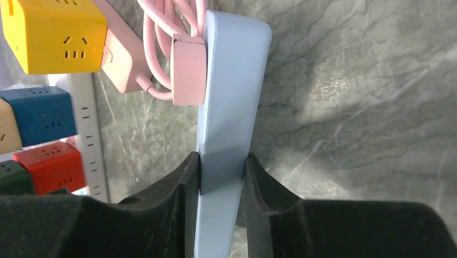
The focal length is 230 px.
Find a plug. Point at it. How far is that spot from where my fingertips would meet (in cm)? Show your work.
Where the fingertips would meet: at (223, 157), depth ≈ 14.9 cm
Plug: at (40, 104), depth ≈ 27.3 cm
Forward = object depth − fingertip depth = 27.3 − 14.9 = 12.4 cm
Right of the fingertips ≈ -22.1 cm
Down from the fingertips ≈ -4.6 cm
Total distance = √(forward² + right² + down²) = √(12.4² + (-22.1)² + (-4.6)²) = 25.8 cm
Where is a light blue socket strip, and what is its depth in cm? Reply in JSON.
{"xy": [237, 34], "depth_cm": 10.5}
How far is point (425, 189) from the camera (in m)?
0.114
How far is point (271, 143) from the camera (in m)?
0.163
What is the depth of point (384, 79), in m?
0.114
